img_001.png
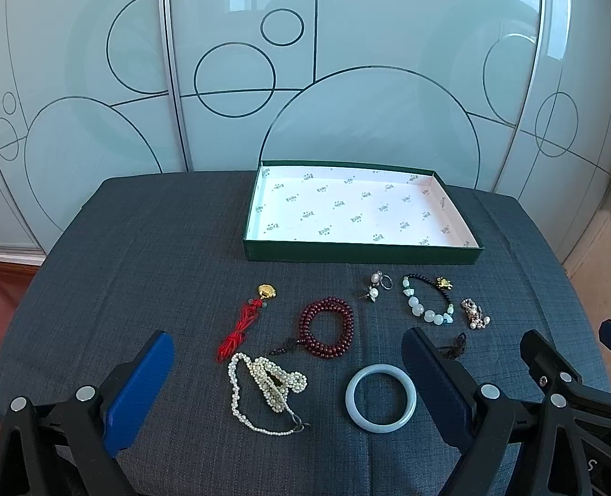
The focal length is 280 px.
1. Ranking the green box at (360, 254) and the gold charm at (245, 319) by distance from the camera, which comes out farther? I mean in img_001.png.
The green box
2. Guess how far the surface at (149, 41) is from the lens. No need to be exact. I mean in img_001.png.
Approximately 352 mm
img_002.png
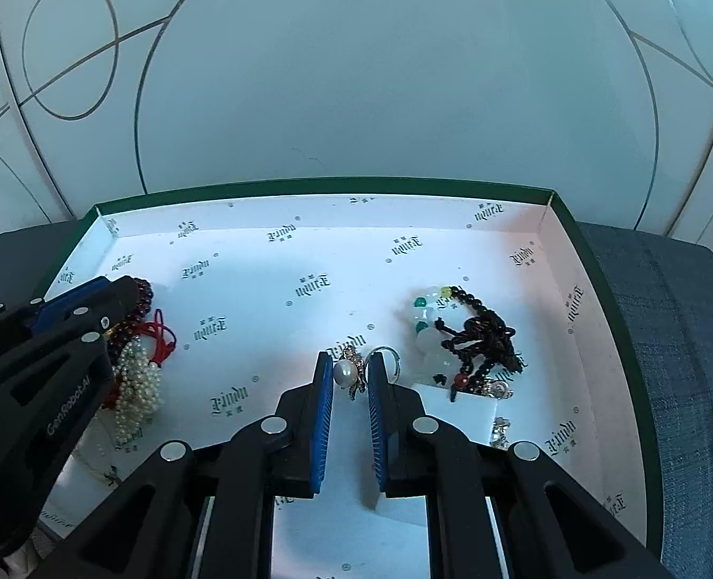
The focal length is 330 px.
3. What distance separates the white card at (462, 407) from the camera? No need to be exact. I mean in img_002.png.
Approximately 111 mm
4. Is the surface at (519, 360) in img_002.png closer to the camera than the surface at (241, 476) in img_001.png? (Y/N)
Y
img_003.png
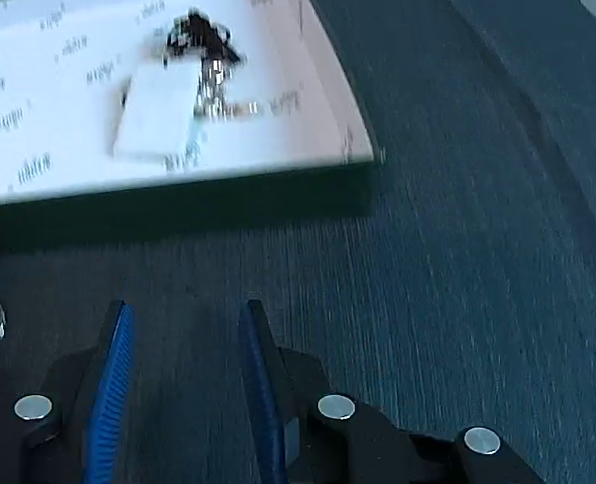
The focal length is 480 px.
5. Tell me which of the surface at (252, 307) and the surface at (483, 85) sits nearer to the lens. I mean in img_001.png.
The surface at (252, 307)
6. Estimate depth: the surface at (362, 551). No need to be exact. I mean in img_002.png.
Approximately 93 mm
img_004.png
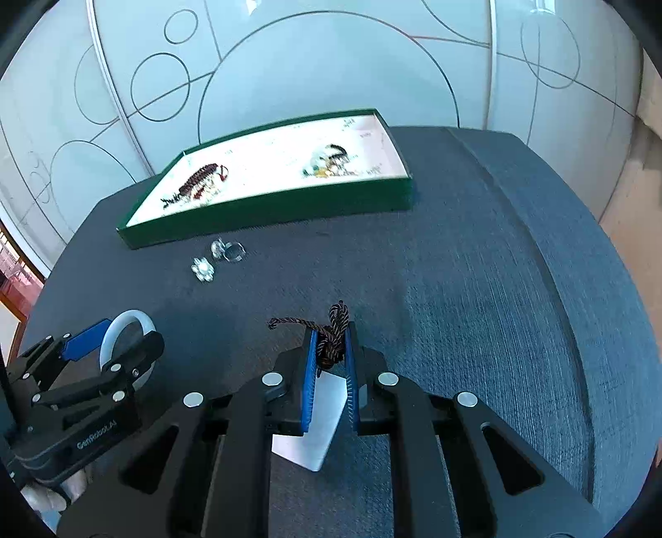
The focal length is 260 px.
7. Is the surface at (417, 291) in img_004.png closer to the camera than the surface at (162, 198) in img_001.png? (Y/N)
Y
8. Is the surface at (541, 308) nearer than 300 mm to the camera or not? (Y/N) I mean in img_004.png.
Y
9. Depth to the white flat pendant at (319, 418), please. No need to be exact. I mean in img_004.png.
Approximately 115 mm
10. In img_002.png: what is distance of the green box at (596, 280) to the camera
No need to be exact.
Approximately 131 mm
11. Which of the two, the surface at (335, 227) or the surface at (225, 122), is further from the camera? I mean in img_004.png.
The surface at (225, 122)
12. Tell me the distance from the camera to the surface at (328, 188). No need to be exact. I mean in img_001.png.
Approximately 481 mm
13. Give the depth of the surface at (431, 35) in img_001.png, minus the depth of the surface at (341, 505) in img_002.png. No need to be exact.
252 mm
